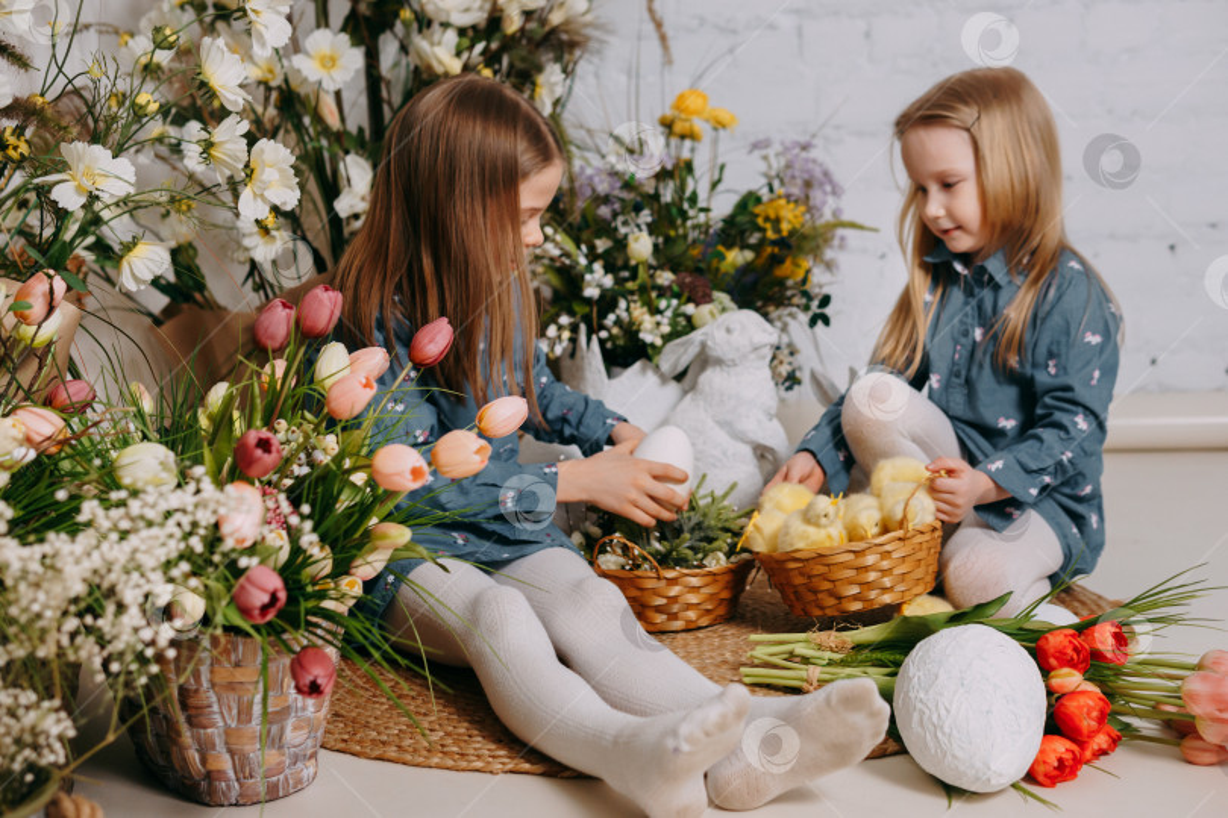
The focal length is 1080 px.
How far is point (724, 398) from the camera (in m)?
1.555
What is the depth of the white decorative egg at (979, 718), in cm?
94.4
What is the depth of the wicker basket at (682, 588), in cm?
133.2
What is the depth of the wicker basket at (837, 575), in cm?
122.9
